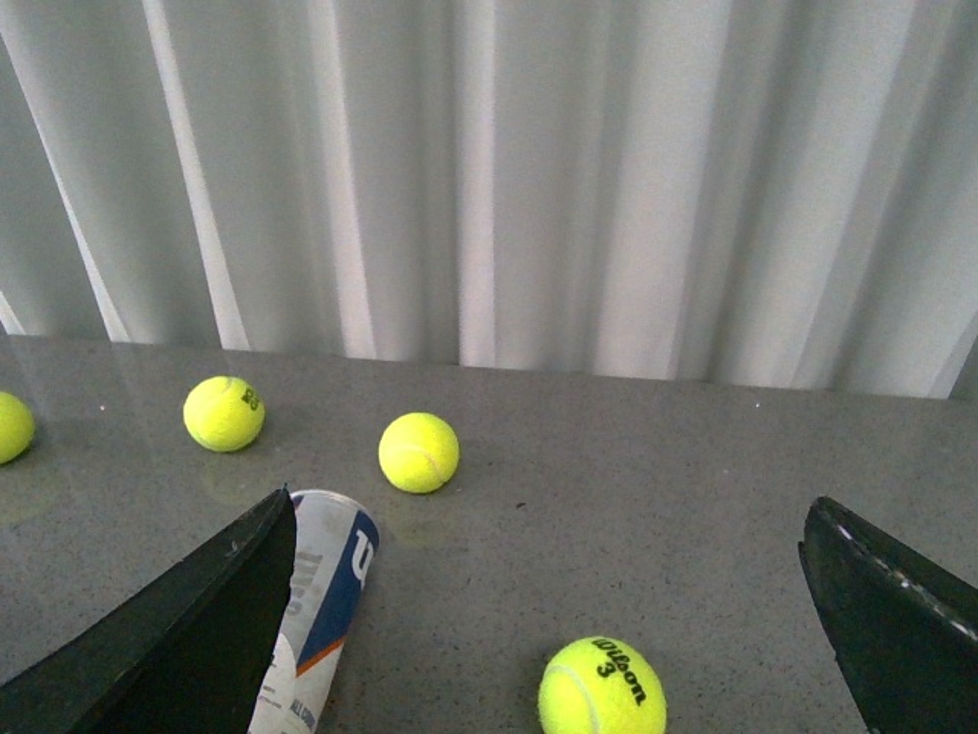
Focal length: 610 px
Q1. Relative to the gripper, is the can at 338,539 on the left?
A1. Yes.

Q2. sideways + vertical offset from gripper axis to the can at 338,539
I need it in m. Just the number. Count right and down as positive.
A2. -0.106, 0.219

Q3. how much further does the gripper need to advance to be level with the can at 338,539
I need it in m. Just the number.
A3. 0.210

